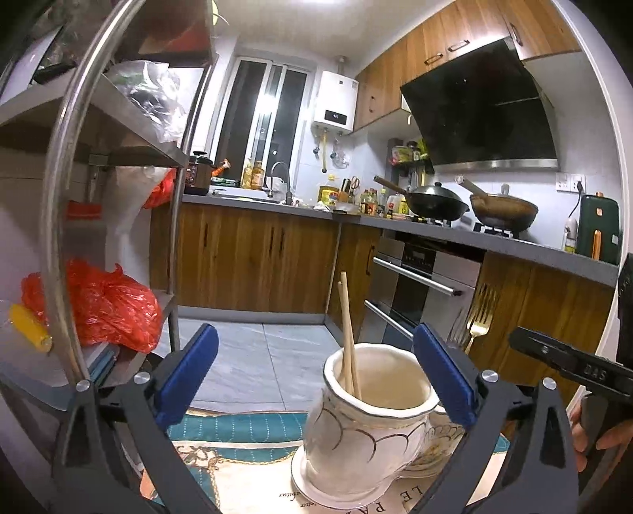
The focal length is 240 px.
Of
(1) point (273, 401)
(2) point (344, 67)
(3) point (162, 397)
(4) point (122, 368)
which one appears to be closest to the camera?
(3) point (162, 397)

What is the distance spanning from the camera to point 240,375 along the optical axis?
102.8 centimetres

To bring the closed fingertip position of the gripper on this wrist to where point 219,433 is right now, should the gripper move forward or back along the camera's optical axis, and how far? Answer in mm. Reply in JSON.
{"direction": "forward", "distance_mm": 68}

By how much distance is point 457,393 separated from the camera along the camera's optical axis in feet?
0.211

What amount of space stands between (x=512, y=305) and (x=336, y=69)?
241.2 cm

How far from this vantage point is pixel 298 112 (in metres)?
1.996

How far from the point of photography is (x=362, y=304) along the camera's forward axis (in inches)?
49.10

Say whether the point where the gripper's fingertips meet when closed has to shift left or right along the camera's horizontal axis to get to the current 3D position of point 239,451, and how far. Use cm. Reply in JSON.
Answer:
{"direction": "left", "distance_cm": 7.8}

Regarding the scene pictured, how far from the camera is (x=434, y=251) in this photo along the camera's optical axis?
0.790 metres

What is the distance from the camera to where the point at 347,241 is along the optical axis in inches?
58.40

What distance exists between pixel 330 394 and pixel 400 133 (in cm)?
197.4

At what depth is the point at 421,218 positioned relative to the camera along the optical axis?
3.964ft

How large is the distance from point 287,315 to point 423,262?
1.039 meters

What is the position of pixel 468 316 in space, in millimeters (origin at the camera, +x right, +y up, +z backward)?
(467, -174, -616)

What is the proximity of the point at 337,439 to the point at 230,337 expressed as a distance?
1.364 meters

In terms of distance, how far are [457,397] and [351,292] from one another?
132.9cm

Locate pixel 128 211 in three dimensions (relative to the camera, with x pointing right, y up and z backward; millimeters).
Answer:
(-641, 167, -652)

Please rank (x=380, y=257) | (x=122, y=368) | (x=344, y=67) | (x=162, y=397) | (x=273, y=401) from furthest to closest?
(x=344, y=67) → (x=380, y=257) → (x=273, y=401) → (x=122, y=368) → (x=162, y=397)

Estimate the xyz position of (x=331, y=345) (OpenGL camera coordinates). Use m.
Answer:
(0.112, -0.535, -1.453)

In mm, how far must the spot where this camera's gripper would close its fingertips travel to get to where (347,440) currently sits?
81

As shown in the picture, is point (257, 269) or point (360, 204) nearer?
point (257, 269)

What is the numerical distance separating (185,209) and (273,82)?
1.540 metres

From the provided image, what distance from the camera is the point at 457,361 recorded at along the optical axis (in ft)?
0.245

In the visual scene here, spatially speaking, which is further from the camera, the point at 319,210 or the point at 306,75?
the point at 306,75

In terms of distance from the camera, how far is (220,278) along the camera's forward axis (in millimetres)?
1430

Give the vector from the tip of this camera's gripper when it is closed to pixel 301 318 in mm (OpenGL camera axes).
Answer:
(-83, -375, -1521)
